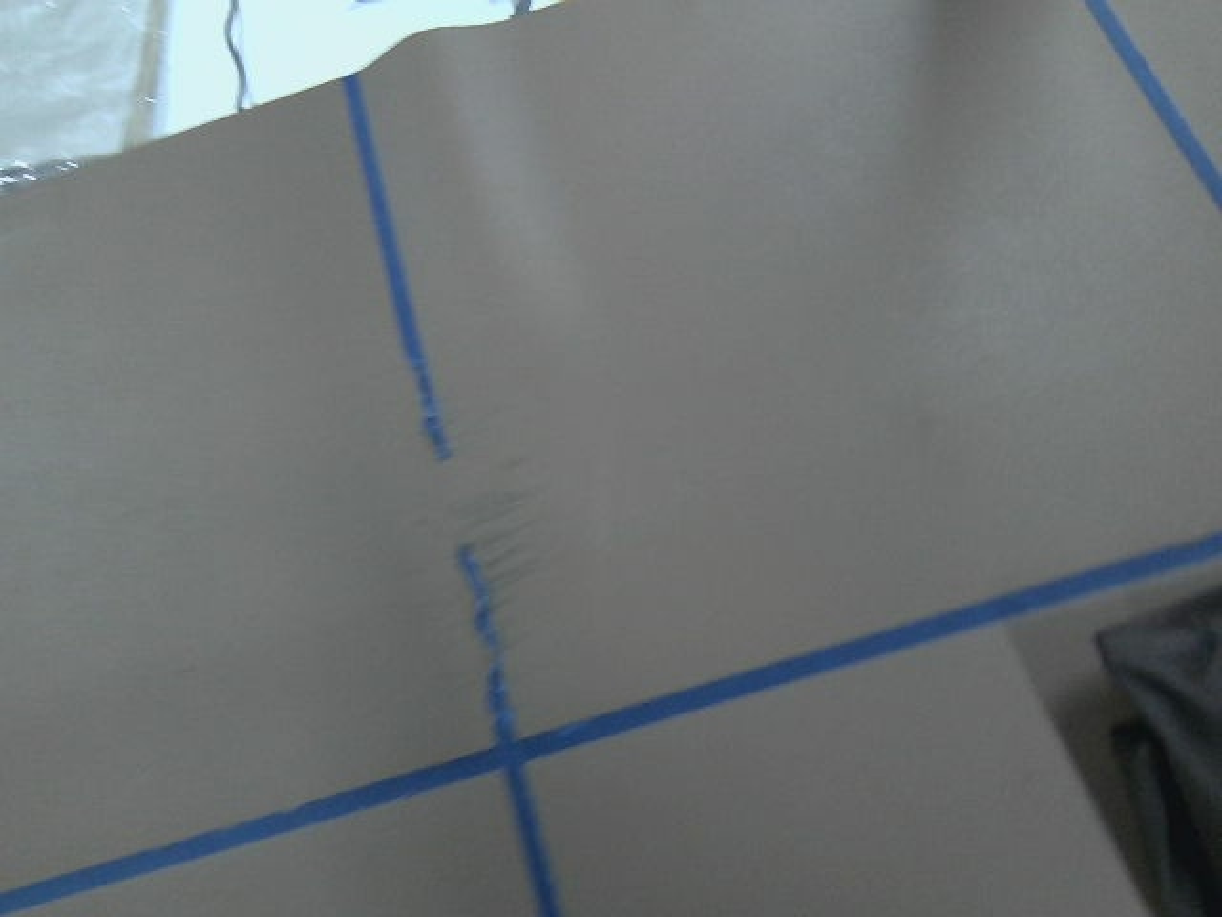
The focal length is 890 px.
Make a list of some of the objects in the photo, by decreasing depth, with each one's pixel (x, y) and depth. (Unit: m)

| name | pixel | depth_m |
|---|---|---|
| clear plastic bag | [79, 79] | 0.694 |
| dark gray cloth | [1169, 663] | 0.354 |

